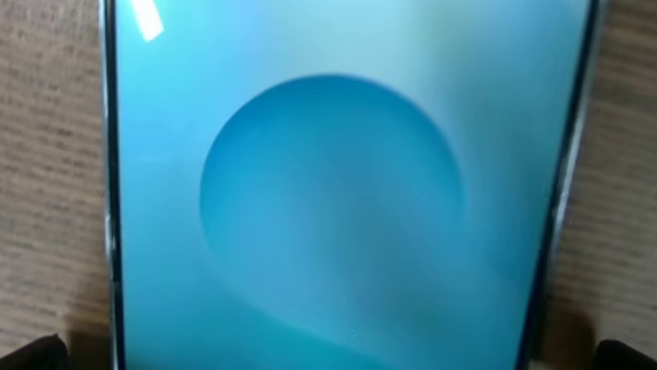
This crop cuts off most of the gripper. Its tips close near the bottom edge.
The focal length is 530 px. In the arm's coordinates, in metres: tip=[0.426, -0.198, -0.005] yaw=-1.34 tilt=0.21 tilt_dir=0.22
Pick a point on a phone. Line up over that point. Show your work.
Phone: at (349, 28)
Where the gripper would land: (332, 368)
Gap right in the image ≈ 0.002 m
Gap up in the image ≈ 0.058 m
Image right, in the arm's axes = (cos(yaw), sin(yaw)) = (cos(-1.34), sin(-1.34)) = (0.229, -0.973)
Image up, in the arm's axes = (-sin(yaw), cos(yaw)) = (0.973, 0.229)
Move = gap right * image right + gap up * image up = 0.002 * (0.229, -0.973) + 0.058 * (0.973, 0.229) = (0.057, 0.011) m
Target = tip + move = (0.426, -0.198) + (0.057, 0.011) = (0.483, -0.187) m
Distance to move = sqrt(0.057^2 + 0.011^2) = 0.058 m
Lined up before the move (within 0.02 m)? 0.058 >= 0.02, so no
